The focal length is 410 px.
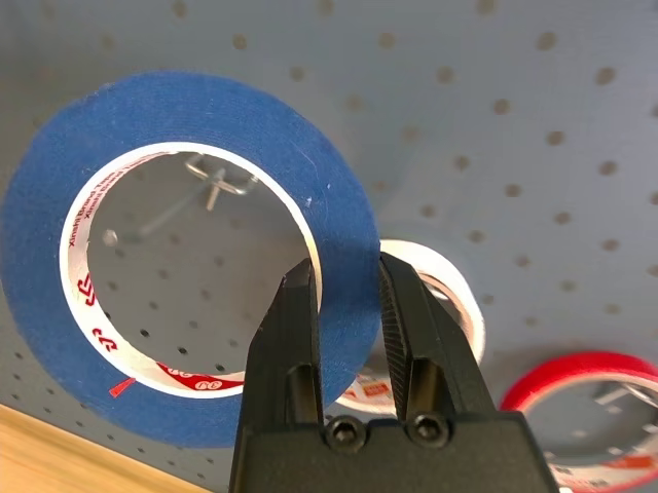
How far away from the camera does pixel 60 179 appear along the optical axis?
0.121 meters

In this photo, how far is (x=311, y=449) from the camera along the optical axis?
63 mm

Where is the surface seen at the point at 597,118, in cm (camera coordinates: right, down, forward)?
(11.7, -5.4, 17.1)

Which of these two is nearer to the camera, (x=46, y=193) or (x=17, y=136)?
(x=46, y=193)

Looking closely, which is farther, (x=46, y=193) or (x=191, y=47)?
(x=191, y=47)

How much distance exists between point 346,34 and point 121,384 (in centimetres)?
16.4

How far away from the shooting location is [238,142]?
0.119 metres

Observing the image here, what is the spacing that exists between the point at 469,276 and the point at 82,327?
0.579ft

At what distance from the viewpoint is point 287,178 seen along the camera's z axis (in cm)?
12.2

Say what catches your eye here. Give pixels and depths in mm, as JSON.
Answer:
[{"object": "wide blue tape roll", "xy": [155, 134], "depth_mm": 119}]

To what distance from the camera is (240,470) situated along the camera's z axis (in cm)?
6.1

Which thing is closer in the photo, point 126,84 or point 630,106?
point 126,84

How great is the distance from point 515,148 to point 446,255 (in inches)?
2.42

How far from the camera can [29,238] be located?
0.410 feet

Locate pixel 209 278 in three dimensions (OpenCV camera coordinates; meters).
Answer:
(-0.071, 0.020, 0.252)

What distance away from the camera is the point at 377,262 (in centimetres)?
12.9

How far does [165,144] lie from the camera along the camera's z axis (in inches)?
4.71

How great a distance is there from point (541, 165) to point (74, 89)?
0.776 ft
